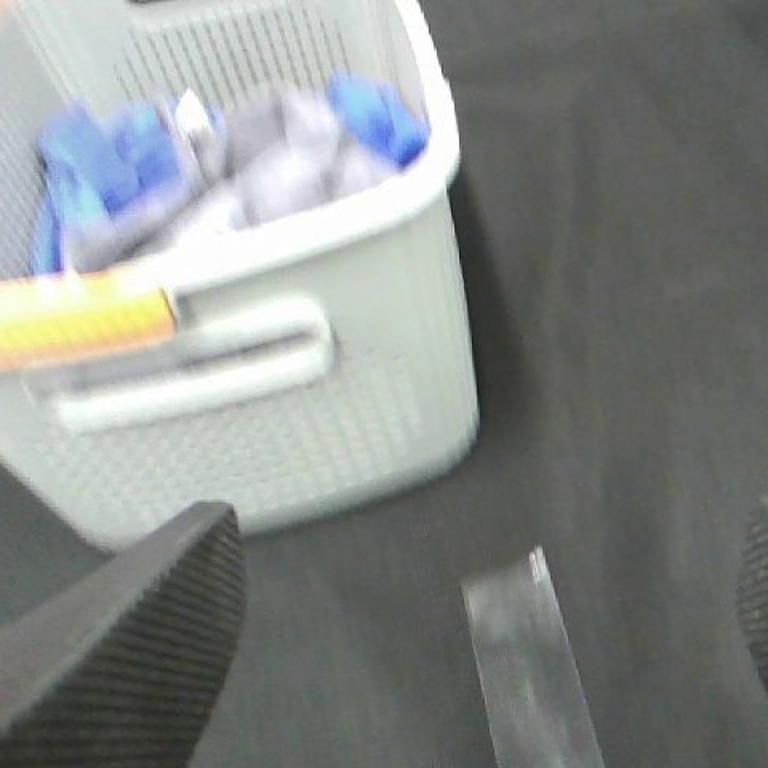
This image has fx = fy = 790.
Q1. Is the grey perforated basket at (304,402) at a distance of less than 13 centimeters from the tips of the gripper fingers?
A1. no

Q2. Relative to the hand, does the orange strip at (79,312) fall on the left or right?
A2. left

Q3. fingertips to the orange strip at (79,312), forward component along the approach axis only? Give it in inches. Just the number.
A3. 6.6

